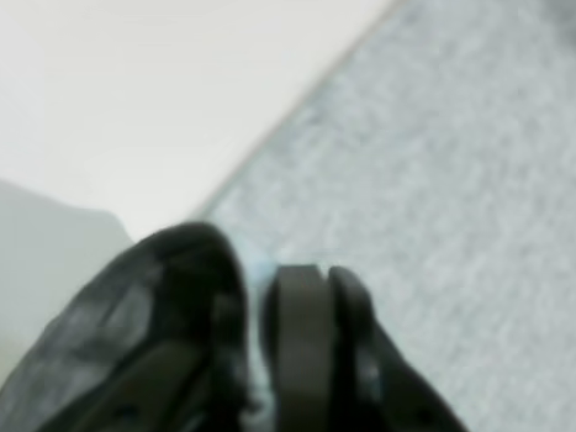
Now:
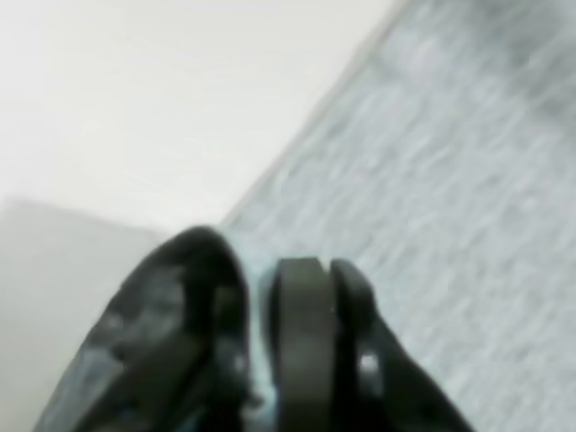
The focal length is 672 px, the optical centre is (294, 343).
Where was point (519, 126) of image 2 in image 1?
[545, 47]
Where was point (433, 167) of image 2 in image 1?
[476, 70]
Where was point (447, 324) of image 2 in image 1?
[473, 212]
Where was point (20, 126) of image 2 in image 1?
out of view
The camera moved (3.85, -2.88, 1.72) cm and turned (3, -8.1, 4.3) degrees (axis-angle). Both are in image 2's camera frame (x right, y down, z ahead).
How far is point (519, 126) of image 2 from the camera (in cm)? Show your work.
Same point in image 1: (545, 47)
Lens distortion: small
Corrected for the turn = (545, 47) rotated by (-3, 8.1, -4.3) degrees = (629, 49)
Disparity in x = 629 - 519 = 110 px
Pixels from centre = 629 - 294 = 335 px
Depth = (focal length · move right - pixels from centre · move ahead) / disparity = (672 · 3.85 - 335 · 1.72) / 110 = (2587.2 - 576.2) / 110 = 2011 / 110 = 18.3 cm
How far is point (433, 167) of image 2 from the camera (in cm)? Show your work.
Same point in image 1: (476, 70)
Lens distortion: small
Corrected for the turn = (476, 70) rotated by (-3, 8.1, -4.3) degrees = (557, 82)
Disparity in x = 557 - 433 = 124 px
Pixels from centre = 557 - 294 = 263 px
Depth = (focal length · move right - pixels from centre · move ahead) / disparity = (672 · 3.85 - 263 · 1.72) / 124 = (2587.2 - 452.36) / 124 = 2134.84 / 124 = 17.2 cm
